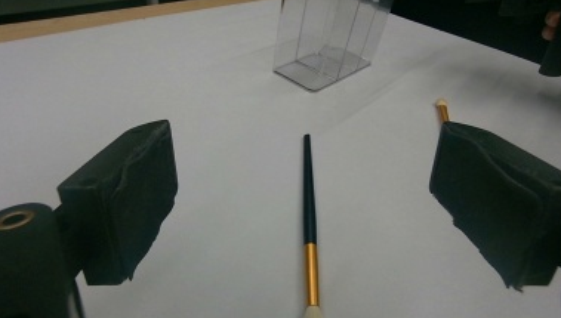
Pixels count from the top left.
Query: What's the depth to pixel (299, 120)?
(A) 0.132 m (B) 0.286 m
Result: (B) 0.286 m
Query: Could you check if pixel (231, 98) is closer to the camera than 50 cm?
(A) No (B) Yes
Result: (B) Yes
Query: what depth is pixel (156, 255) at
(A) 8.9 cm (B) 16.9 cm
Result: (B) 16.9 cm
